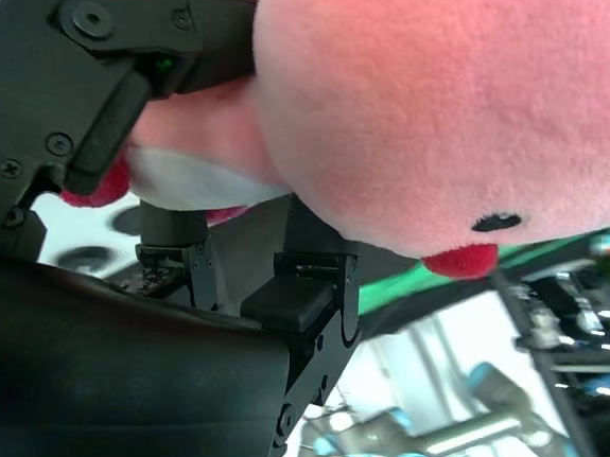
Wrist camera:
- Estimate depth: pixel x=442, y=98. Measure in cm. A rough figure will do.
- Somewhere near 6 cm.
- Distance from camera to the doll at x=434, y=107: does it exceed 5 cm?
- Yes.
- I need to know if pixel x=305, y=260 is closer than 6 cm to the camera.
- No.
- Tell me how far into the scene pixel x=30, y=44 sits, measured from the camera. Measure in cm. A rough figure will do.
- 6 cm or so.
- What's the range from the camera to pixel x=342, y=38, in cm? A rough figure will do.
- Pixel x=342, y=38 sits about 6 cm away.
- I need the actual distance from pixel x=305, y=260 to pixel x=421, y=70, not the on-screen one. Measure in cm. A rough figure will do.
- I'd say 8 cm.
